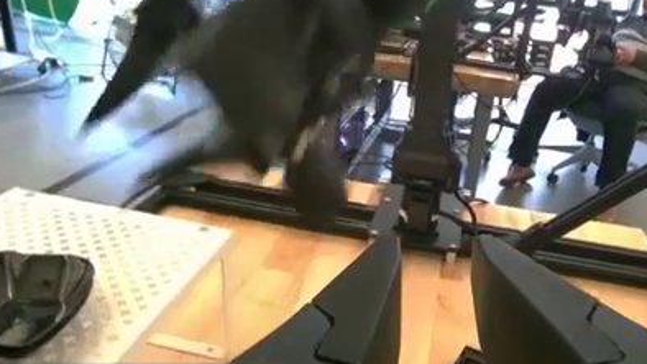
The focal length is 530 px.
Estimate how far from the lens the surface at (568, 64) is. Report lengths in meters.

2.46 m

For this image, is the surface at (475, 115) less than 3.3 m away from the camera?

Yes

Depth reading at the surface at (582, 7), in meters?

2.25 m

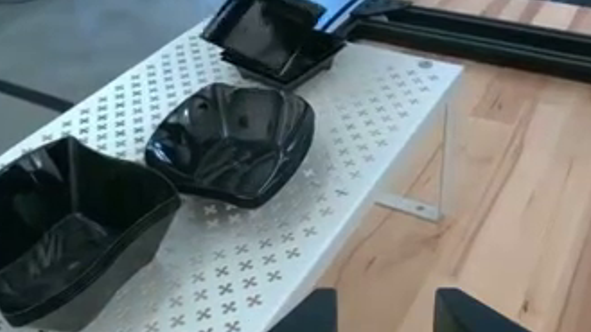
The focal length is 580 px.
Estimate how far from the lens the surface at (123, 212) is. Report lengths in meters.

0.28 m

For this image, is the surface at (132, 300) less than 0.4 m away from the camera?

Yes

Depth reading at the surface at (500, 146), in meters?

0.54 m

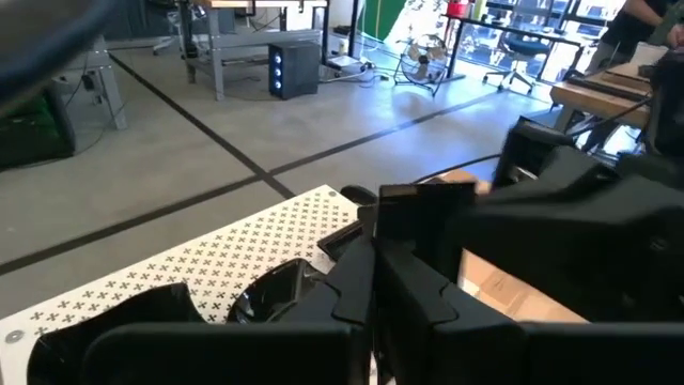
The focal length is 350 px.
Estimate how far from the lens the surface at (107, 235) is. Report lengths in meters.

1.62 m

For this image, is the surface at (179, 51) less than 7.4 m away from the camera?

Yes

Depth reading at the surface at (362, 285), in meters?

0.07 m

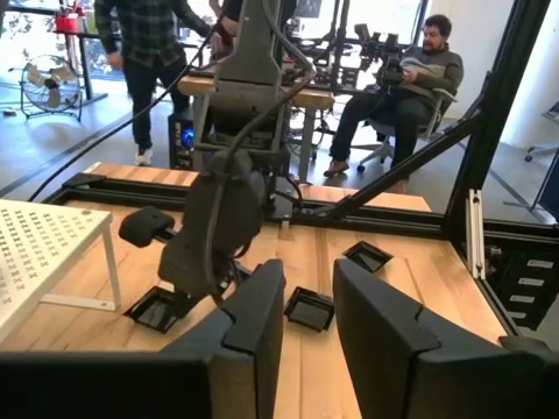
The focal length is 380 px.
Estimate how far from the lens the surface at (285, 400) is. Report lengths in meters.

0.39 m

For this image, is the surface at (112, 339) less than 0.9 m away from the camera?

Yes

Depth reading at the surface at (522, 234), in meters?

0.72 m

